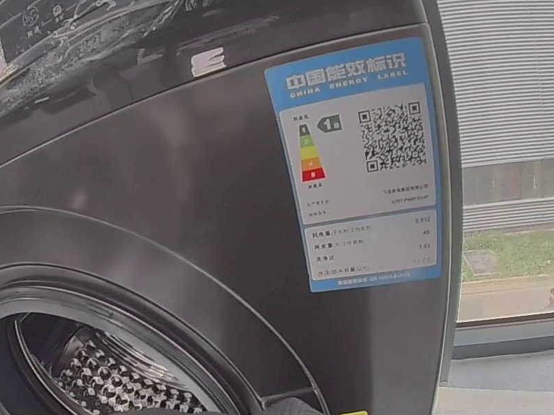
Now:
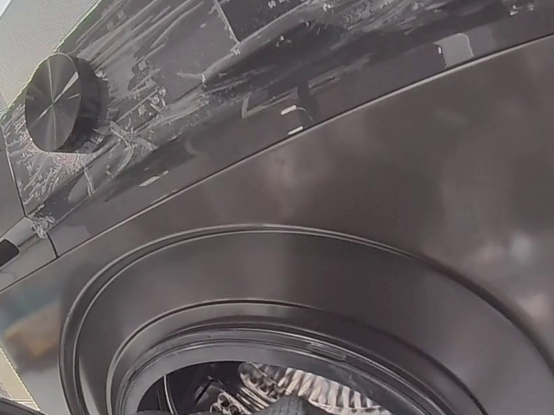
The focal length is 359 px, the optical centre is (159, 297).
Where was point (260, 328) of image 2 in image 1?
[60, 288]
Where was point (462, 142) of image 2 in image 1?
[173, 152]
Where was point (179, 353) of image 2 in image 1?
[4, 304]
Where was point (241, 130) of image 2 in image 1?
[15, 133]
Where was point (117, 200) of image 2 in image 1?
out of view
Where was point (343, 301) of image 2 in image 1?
[106, 270]
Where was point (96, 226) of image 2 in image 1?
out of view
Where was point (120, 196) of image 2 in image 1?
out of view
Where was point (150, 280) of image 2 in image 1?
out of view
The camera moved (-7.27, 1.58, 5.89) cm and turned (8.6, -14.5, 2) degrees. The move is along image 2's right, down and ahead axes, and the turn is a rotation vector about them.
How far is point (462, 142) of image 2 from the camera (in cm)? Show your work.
Same point in image 1: (173, 152)
Lens distortion: too large to triangulate
Depth ≈ 10.8 cm
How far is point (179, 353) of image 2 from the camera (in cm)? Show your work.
Same point in image 1: (4, 304)
Lens distortion: too large to triangulate
Depth ≈ 25.7 cm
